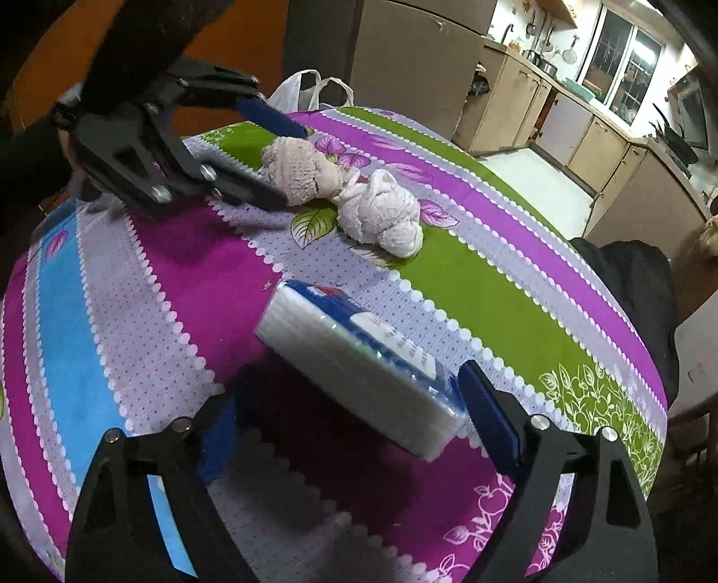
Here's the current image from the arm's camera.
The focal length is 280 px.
**Question:** How far away from the viewer does the surface at (333,71) sit? Give it in inches. Use a full sentence.
**Answer:** The z-distance from the camera to the surface at (333,71) is 22.9 in.

**Question:** Depth ordering question: the surface at (340,416) in front of the blue-and-white tissue pack near (359,363) relative to the camera? Answer yes or no.
**Answer:** No.

**Question:** the depth at the surface at (318,70)? Give it in inches. Use a full sentence.
**Answer:** The camera sees the surface at (318,70) at a depth of 23.7 in.

**Question:** How long would a straight line from the blue-and-white tissue pack near (359,363) to the surface at (382,416) be? Give it in inches. Use a full sentence.
**Answer:** The distance of the blue-and-white tissue pack near (359,363) from the surface at (382,416) is about 0.7 in.

**Question:** Depth reading at the surface at (382,416)? Give it in inches. Use a full sentence.
**Answer:** The surface at (382,416) has a depth from the camera of 3.2 in.

**Question:** The surface at (466,503) nearer to the lens than the surface at (211,83)? Answer yes or no.
**Answer:** Yes.

